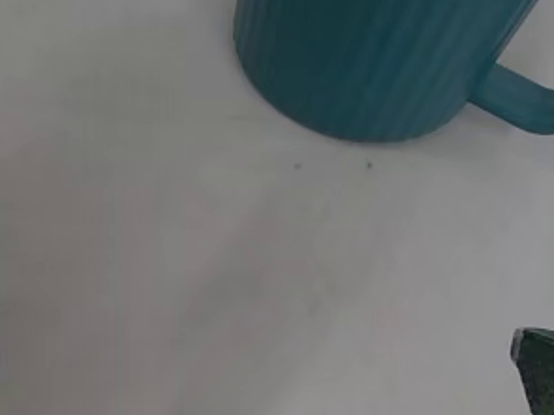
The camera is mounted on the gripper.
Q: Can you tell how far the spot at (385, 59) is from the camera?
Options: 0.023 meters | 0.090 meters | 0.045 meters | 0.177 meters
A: 0.177 meters
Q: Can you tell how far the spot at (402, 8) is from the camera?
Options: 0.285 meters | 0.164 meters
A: 0.164 meters
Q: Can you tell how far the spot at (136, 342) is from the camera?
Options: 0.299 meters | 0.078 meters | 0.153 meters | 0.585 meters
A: 0.153 meters
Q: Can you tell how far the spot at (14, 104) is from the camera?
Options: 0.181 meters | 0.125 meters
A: 0.181 meters
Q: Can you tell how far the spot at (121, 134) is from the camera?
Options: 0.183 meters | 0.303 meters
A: 0.183 meters
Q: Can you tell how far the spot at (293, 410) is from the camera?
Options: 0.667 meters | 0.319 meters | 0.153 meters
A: 0.153 meters
